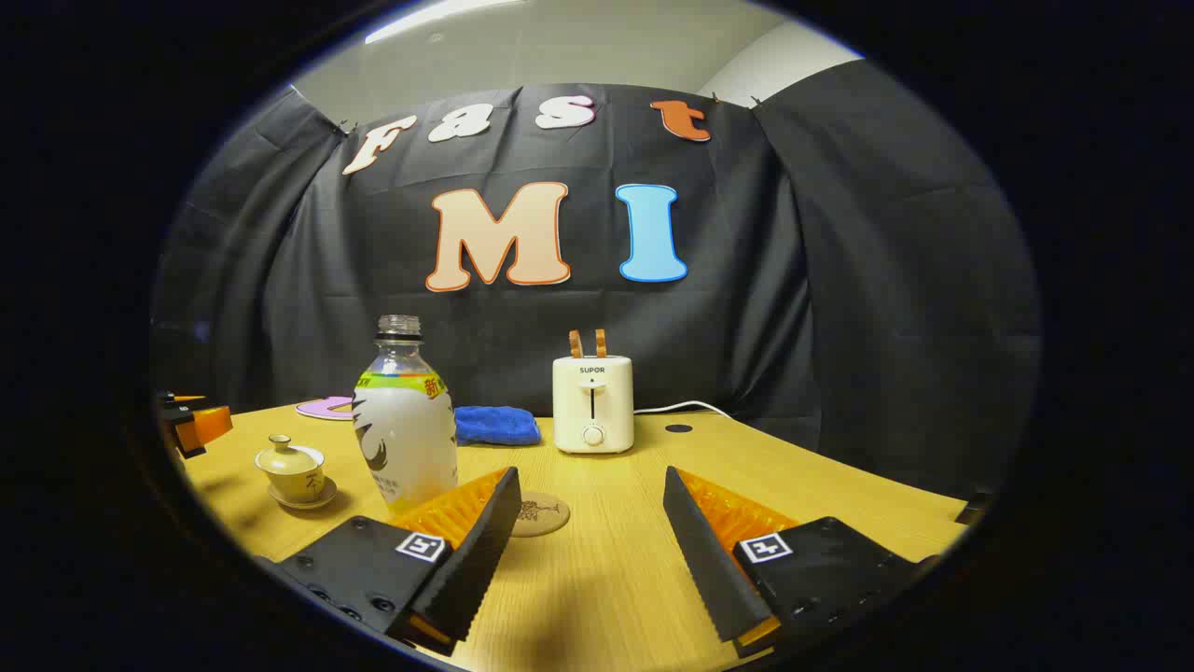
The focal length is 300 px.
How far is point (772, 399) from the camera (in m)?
0.75
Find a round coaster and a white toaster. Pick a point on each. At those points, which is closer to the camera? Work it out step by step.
Round coaster: pixel (541, 514), depth ≈ 26.5 cm
White toaster: pixel (593, 403), depth ≈ 47.3 cm
Comparison: 26.5 < 47.3
Closer: round coaster
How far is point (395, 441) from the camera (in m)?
0.12
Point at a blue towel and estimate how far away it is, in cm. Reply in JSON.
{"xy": [494, 425], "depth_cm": 52.3}
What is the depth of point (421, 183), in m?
0.69
